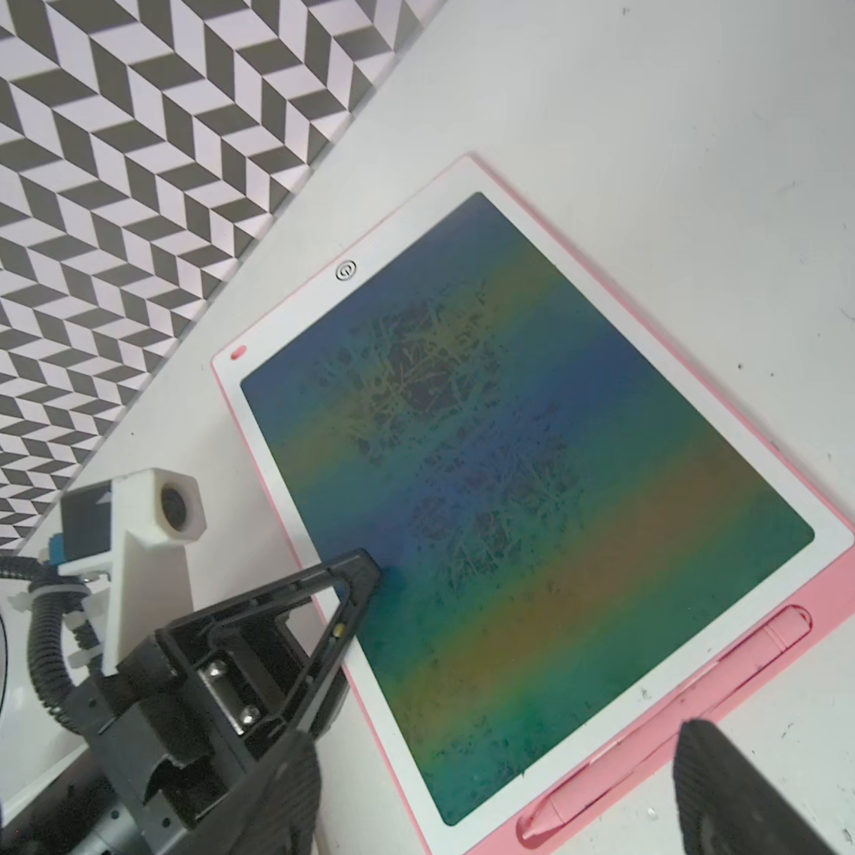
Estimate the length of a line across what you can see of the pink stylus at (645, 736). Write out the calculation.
True size ≈ 14.5 cm
Edge pixels: (519, 837), (807, 610)
Size in pixels = √((807 − 519)² + (837 − 610)²) = 367 px
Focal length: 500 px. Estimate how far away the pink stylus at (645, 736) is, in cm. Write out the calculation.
Depth = focal length × true size ÷ size in pixels = 500 × 14.5 ÷ 367 = 19.8 cm
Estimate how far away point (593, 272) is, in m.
0.242
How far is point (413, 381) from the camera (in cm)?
27.6
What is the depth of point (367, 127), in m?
0.352
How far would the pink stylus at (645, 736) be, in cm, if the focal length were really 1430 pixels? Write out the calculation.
Depth = focal length × true size ÷ size in pixels = 1430 × 14.5 ÷ 367 = 56.5 cm
